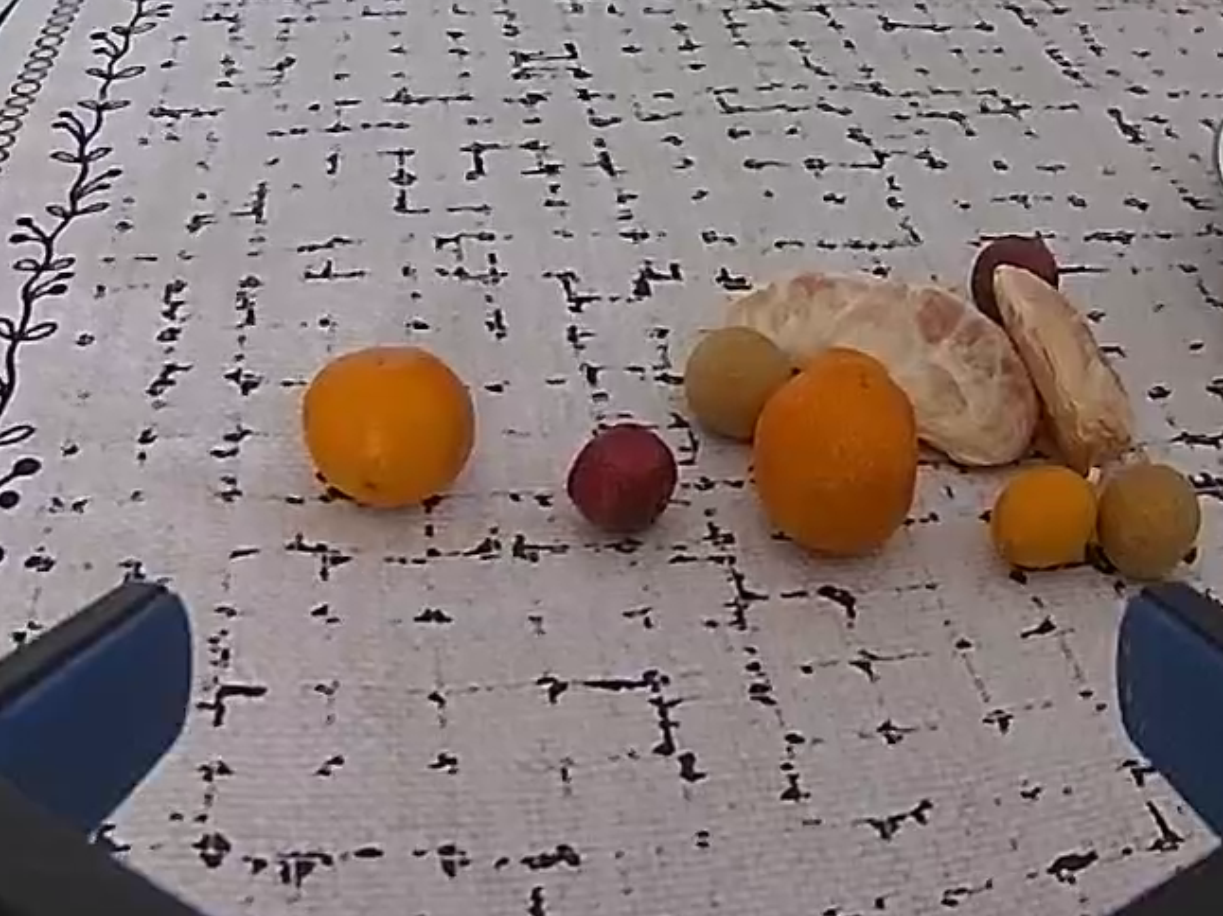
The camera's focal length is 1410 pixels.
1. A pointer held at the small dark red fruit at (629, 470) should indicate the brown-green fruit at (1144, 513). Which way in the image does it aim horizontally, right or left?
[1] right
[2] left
1
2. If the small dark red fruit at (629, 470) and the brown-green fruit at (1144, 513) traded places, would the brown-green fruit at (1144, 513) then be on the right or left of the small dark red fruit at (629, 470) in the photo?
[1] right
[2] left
2
